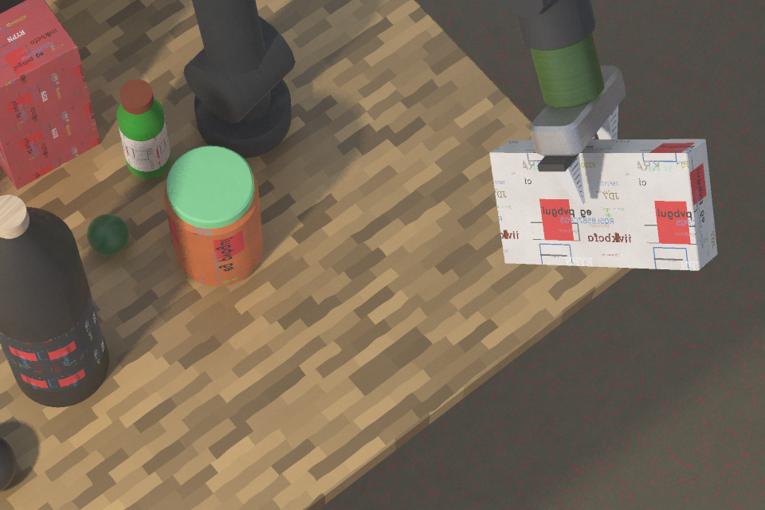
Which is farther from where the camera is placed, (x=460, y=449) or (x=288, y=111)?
(x=460, y=449)

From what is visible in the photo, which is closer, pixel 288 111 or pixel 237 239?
pixel 237 239

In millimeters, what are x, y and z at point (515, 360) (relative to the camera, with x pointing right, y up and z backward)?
(184, -146, -2502)

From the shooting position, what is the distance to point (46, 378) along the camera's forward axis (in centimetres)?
158.6

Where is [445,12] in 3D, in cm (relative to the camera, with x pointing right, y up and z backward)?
(9.6, 36.8, -274.1)

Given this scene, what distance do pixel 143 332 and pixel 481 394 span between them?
87.9 centimetres

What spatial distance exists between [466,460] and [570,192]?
113.8cm

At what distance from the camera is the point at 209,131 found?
174.1cm

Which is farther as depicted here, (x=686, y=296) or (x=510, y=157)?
(x=686, y=296)

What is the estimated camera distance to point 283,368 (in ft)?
5.490

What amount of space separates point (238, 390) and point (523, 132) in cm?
38.6

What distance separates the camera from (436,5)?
2746mm

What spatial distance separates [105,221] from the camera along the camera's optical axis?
1.689m

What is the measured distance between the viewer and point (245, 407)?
5.434 ft

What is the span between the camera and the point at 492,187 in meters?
1.759

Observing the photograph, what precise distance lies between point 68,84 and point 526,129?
17.81 inches

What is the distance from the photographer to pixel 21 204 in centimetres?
139.2
